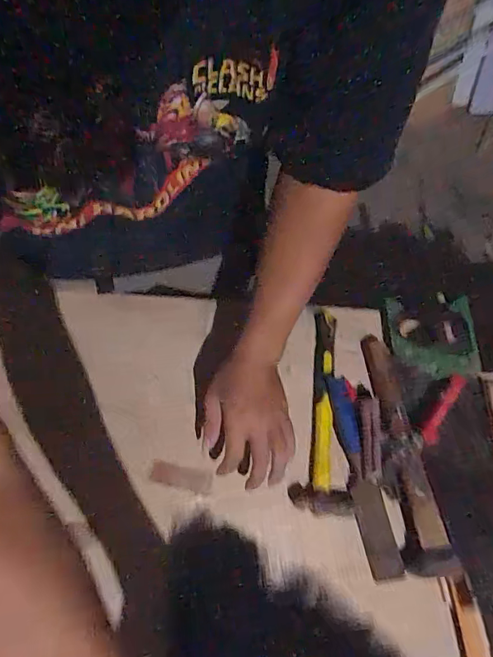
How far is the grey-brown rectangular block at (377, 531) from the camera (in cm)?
55.4
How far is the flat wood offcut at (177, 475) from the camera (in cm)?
57.4
